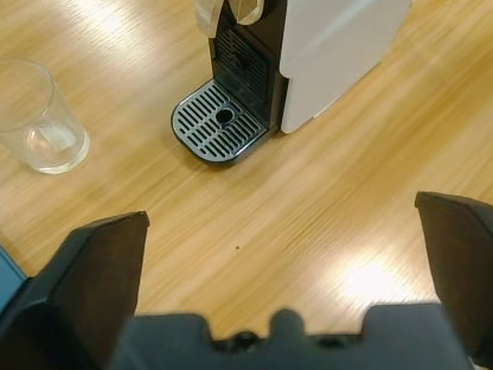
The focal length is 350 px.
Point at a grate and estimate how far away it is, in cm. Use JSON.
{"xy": [213, 126], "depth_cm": 36.2}
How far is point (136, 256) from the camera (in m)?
0.113
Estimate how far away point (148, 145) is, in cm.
37.8
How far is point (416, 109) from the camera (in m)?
0.427
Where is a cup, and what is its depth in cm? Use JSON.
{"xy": [13, 97], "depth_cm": 32.5}
